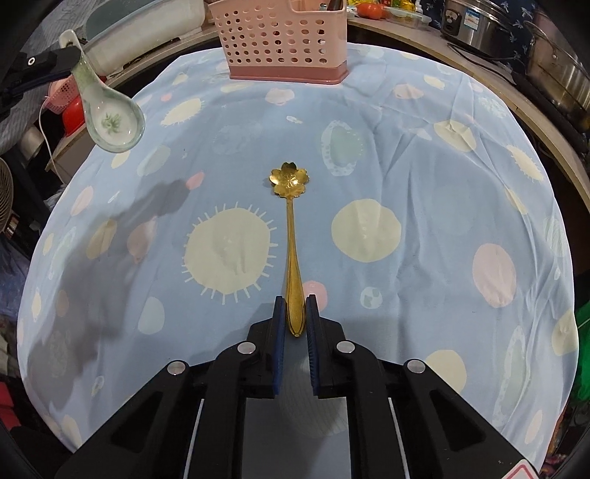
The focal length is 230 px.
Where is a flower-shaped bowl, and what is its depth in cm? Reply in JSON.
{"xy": [289, 180], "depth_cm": 16.2}
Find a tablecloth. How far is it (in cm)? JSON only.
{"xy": [442, 221], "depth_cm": 14.0}
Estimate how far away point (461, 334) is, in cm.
10.7
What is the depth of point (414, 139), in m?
0.17
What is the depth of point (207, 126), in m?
0.22
